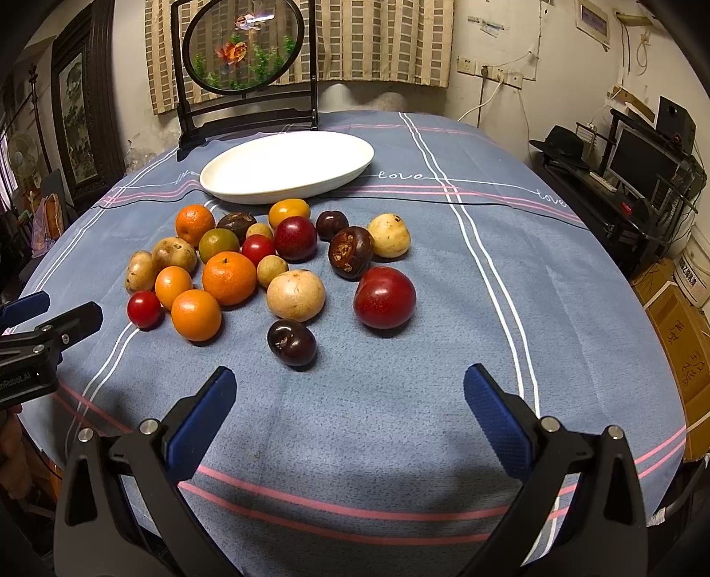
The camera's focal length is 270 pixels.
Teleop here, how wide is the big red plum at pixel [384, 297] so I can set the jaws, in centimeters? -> Approximately 3.9 centimeters.
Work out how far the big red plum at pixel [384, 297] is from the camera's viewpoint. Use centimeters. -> Depth: 16.6 centimeters.
